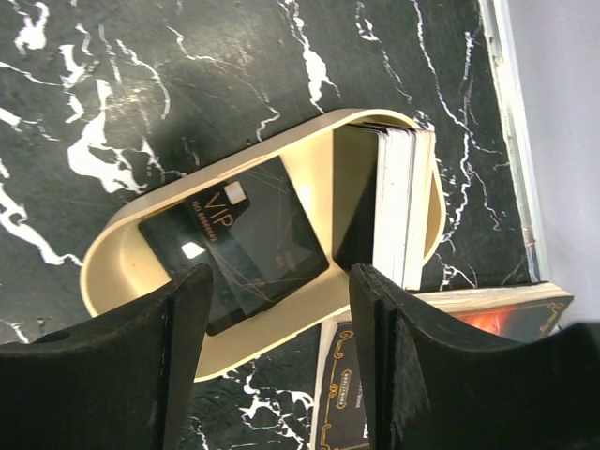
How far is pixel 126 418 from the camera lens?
71 mm

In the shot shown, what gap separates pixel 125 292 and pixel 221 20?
5.99 inches

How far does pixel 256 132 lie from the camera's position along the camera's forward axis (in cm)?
20.9

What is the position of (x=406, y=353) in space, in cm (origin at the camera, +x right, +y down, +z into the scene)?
(2.3, 2.7, 7.9)

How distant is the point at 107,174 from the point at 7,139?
0.150ft

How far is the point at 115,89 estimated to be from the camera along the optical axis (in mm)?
183

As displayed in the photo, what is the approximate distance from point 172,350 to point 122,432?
0.088 ft

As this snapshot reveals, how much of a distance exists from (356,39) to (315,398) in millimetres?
254

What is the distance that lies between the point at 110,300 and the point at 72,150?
7.9cm

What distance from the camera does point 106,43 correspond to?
17.6 cm

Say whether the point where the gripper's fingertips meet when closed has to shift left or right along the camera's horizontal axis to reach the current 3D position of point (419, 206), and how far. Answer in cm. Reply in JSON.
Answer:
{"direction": "right", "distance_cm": 6.8}

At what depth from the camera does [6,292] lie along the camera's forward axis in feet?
0.659

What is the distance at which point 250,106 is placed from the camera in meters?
0.204

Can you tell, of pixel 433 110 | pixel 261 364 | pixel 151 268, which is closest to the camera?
pixel 151 268

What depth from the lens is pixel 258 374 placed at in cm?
26.6

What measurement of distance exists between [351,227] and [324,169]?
0.130 feet

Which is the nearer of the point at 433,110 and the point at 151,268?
the point at 151,268

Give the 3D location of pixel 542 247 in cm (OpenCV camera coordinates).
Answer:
(21.1, 1.7, 31.9)

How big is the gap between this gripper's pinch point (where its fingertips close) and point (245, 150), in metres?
0.079

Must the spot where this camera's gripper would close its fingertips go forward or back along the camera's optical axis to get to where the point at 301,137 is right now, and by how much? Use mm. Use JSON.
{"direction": "forward", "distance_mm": 25}

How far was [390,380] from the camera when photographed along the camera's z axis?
91 mm

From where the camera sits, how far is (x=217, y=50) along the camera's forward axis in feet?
0.623

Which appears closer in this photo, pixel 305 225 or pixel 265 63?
pixel 265 63

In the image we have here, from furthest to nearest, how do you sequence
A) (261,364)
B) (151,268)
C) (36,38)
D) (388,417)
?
(261,364) → (151,268) → (36,38) → (388,417)

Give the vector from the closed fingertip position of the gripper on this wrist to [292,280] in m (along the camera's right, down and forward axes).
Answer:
(0.003, 0.016, 0.085)

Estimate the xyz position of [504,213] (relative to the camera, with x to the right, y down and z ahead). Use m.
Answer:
(0.155, -0.012, 0.279)
